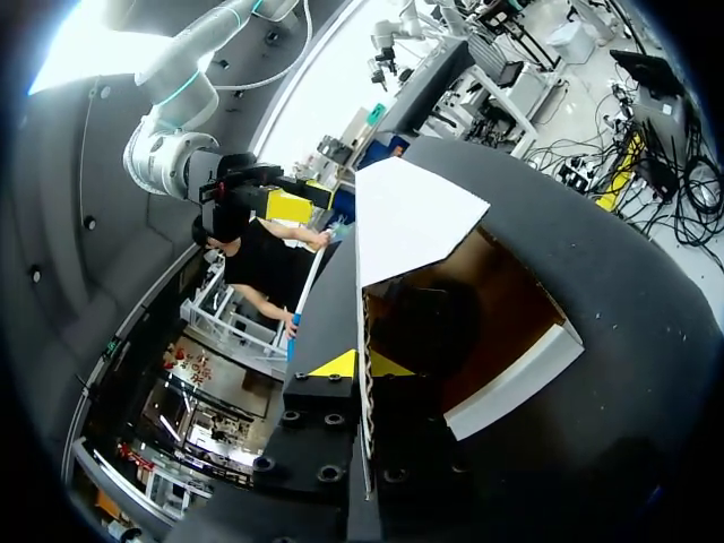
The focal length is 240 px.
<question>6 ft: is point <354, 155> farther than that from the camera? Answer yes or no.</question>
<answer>yes</answer>
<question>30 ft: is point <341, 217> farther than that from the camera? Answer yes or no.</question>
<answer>no</answer>
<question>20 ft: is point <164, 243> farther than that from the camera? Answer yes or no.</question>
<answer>no</answer>
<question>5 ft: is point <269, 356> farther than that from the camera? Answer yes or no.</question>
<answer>yes</answer>
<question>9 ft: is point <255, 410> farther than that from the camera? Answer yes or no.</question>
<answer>yes</answer>
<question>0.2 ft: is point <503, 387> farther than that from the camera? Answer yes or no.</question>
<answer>yes</answer>
